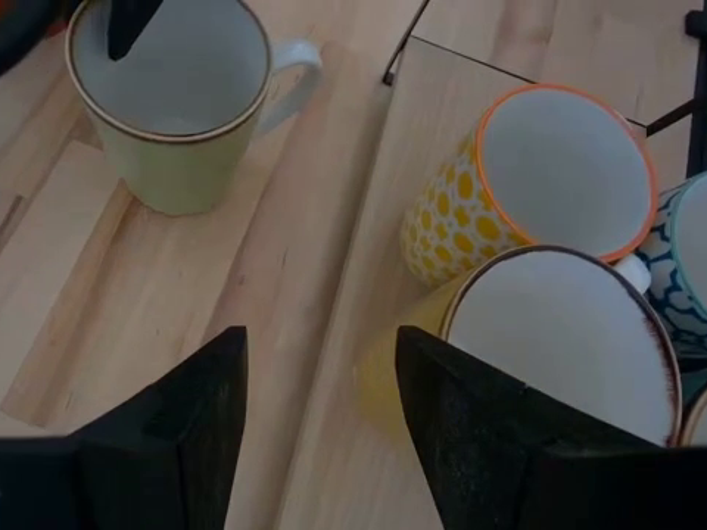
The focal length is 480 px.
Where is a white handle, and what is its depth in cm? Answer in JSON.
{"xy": [629, 267], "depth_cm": 19.7}
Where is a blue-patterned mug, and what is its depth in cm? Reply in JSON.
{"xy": [695, 251], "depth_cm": 20.8}
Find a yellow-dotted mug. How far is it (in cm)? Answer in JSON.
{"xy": [544, 181], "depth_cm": 21.1}
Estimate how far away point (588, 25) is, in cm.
44.2
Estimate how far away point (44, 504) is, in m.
0.035
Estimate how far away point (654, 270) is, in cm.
21.2
